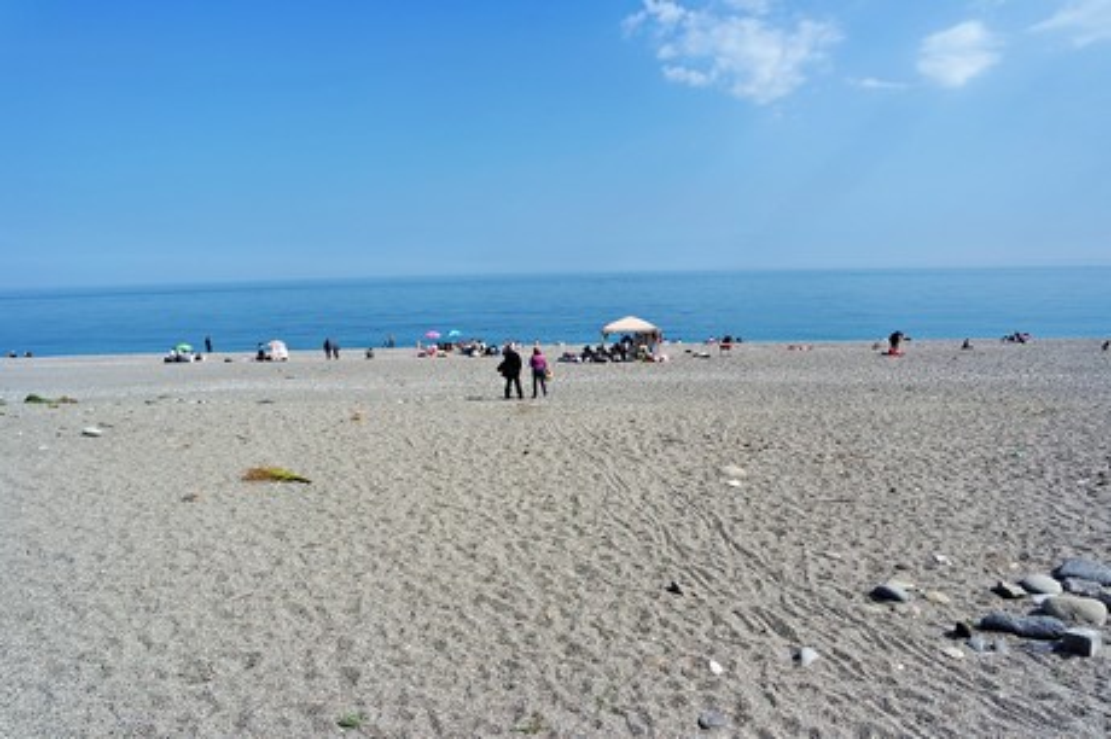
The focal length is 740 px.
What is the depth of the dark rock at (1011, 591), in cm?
749.5
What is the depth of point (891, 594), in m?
7.351
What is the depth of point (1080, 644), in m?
6.258
